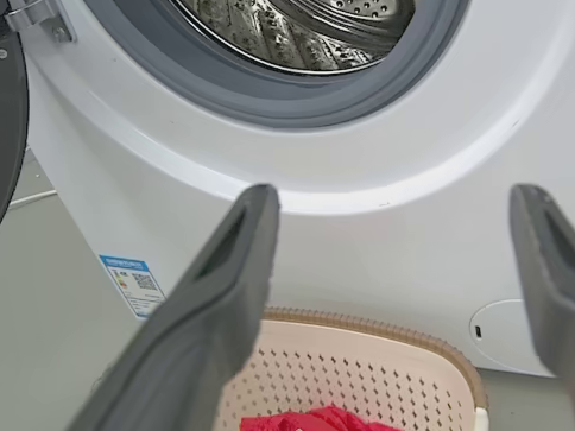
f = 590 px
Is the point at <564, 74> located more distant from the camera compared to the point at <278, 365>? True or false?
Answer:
False
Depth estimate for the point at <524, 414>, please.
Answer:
It's roughly 58.1 cm from the lens.
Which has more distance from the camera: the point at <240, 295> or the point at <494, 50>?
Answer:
The point at <494, 50> lies farther out.
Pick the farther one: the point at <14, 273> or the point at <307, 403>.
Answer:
Farther: the point at <14, 273>
